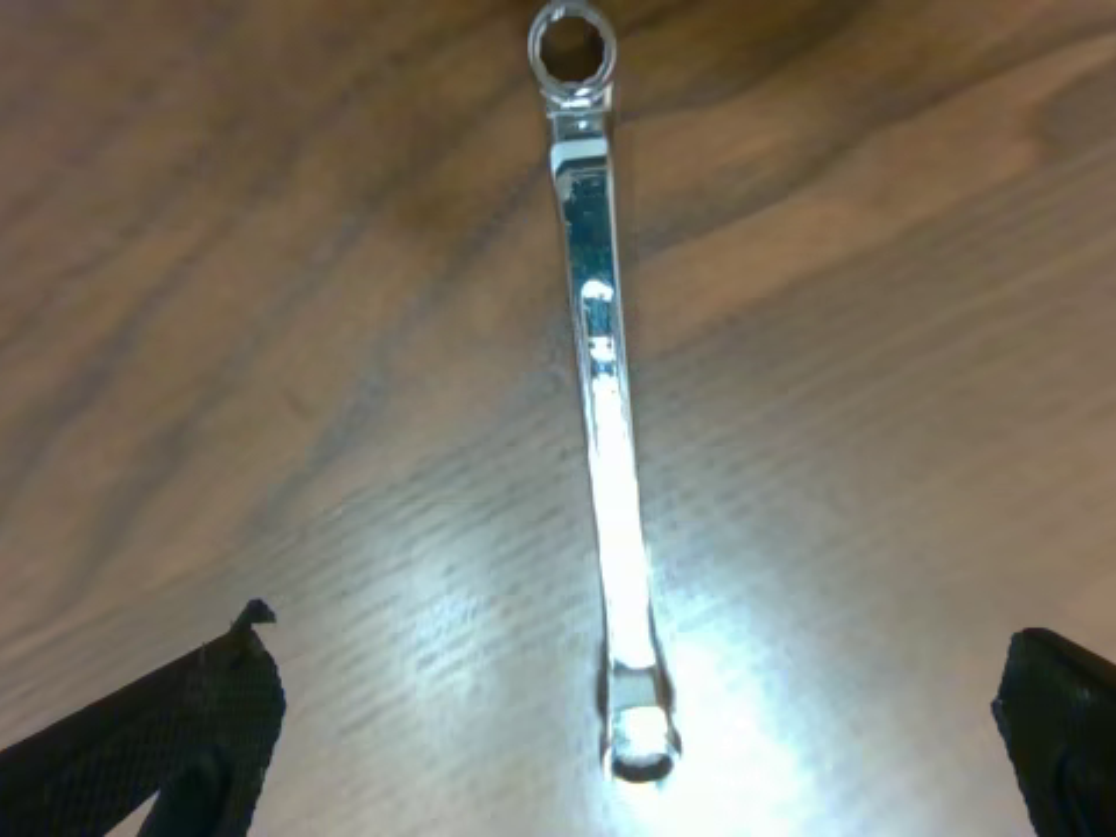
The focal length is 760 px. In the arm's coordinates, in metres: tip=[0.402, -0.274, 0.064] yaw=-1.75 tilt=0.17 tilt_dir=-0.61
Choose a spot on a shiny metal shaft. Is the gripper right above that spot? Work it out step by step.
Shiny metal shaft: at (642, 742)
Where the gripper would land: (610, 493)
Error right in the image ~ 0.008 m
Error up in the image ~ -0.066 m
Image right, in the arm's axes = (cos(yaw), sin(yaw)) = (cos(-1.75), sin(-1.75)) = (-0.178, -0.984)
Image up, in the arm's axes = (-sin(yaw), cos(yaw)) = (0.984, -0.178)
Move = error right * image right + error up * image up = 0.008 * (-0.178, -0.984) + (-0.066) * (0.984, -0.178) = (-0.066, 0.004) m
Target = tip + move = (0.402, -0.274) + (-0.066, 0.004) = (0.336, -0.270) m
Length of the move = sqrt((-0.066)**2 + 0.004**2) = 0.066 m
Lined up (within 0.02 m)? 0.066 >= 0.02, so no
